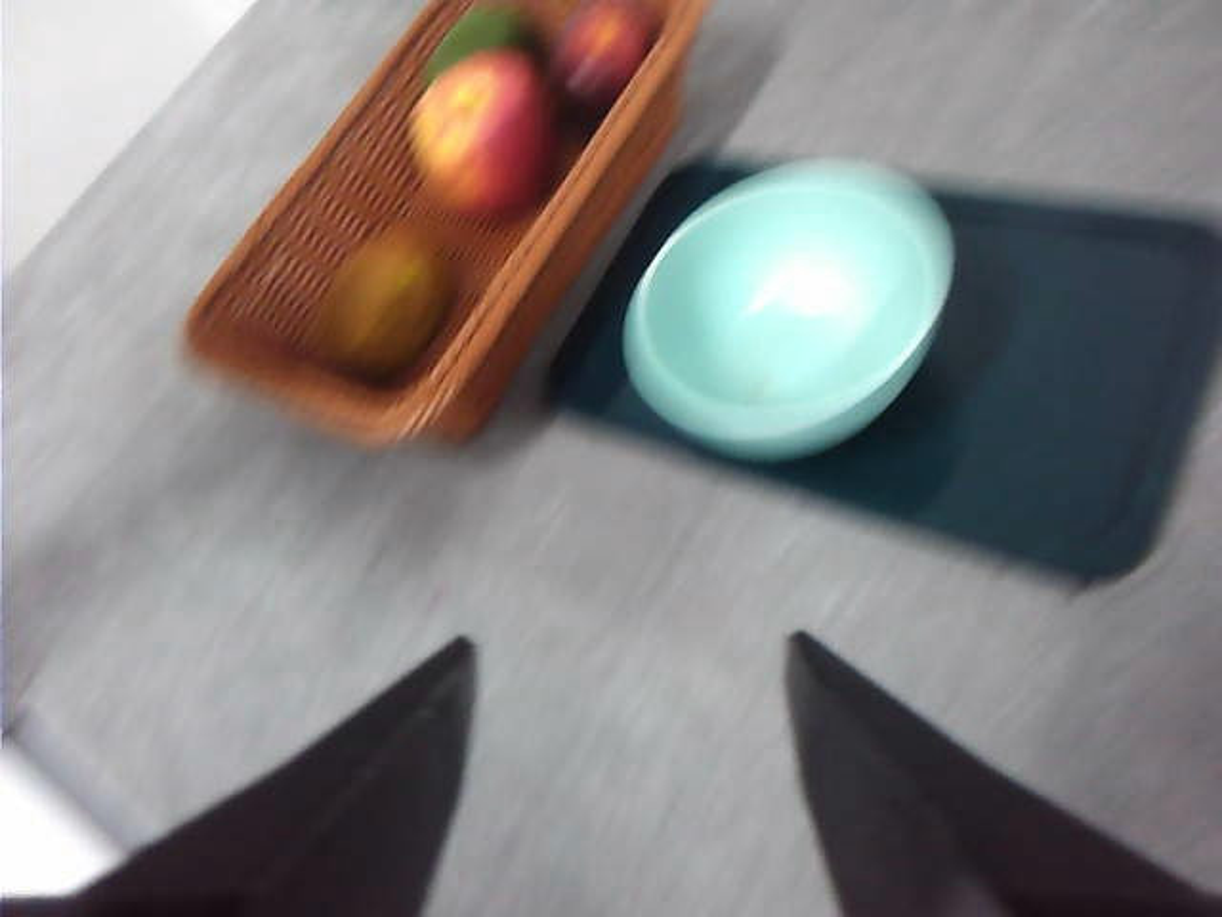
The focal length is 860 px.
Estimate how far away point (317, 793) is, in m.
0.081
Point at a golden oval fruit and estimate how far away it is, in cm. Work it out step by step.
Pixel: (388, 300)
Edges: (339, 364), (429, 247)
Span in pixels = √((429 − 339)² + (364 − 247)²) = 148 px
Physical span ≈ 7.6 cm
Distance from the camera = focal length × physical span / span in pixels = 860 × 7.6 / 148 = 44.2 cm
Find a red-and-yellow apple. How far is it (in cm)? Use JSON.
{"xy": [484, 128], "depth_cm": 43.7}
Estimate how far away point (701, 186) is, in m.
0.462
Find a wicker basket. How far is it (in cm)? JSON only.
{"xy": [363, 182], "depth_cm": 50.9}
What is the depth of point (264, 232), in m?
0.477
